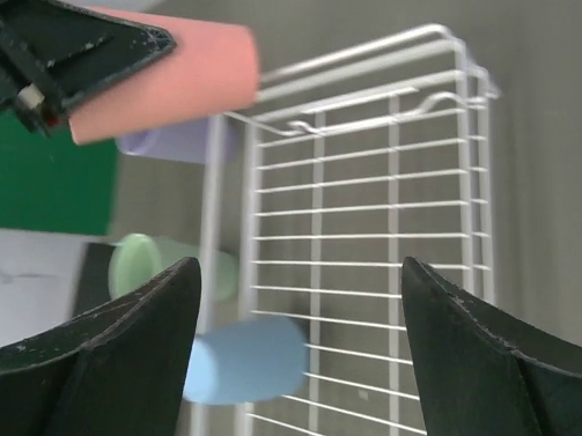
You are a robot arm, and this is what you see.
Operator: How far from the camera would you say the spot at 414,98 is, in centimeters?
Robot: 44.2 cm.
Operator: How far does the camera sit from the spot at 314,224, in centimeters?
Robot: 50.8 cm.
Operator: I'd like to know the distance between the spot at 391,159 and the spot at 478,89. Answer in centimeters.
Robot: 10.4 cm.
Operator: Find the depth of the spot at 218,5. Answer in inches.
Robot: 26.5 in.
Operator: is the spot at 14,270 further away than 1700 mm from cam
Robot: No.
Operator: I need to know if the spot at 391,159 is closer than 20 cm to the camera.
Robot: No.
